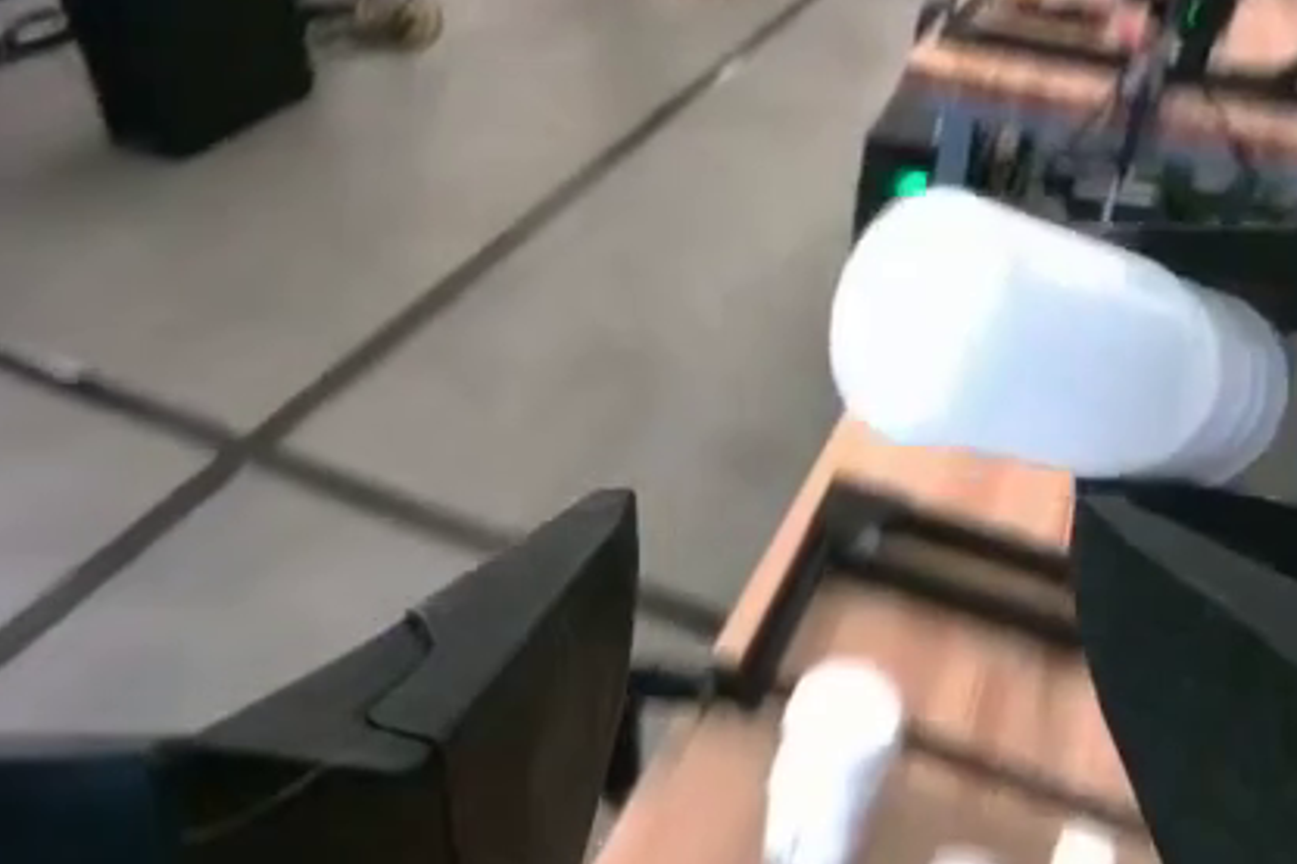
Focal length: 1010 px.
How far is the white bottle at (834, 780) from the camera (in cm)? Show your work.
Physical size ~ 3.6 cm
Opposite edges: (777, 758), (873, 795)
Size in pixels = sqrt((873 - 777)**2 + (795 - 758)**2) = 103 px
Distance = focal length * physical size / size in pixels = 1010 * 3.6 / 103 = 35.3 cm
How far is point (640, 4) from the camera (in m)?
4.126
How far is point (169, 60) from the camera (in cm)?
271.0
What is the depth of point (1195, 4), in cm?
147.7
